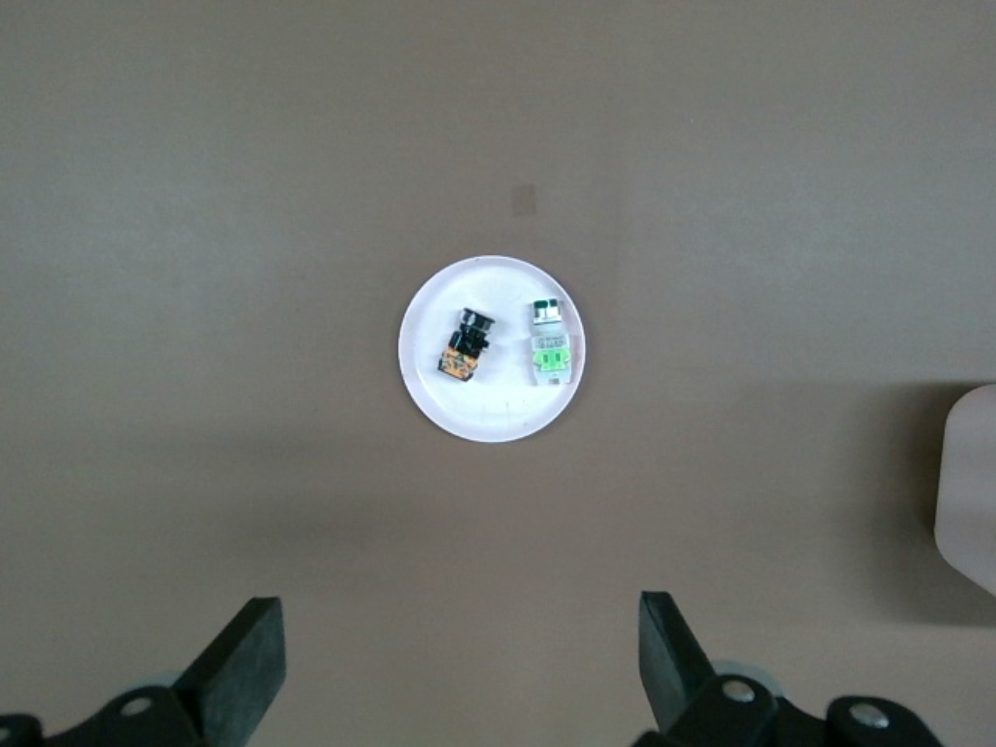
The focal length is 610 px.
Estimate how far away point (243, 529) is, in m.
0.635
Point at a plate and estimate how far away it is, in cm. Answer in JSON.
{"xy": [492, 408], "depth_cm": 61.6}
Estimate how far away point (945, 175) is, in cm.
58.6
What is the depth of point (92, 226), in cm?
60.5
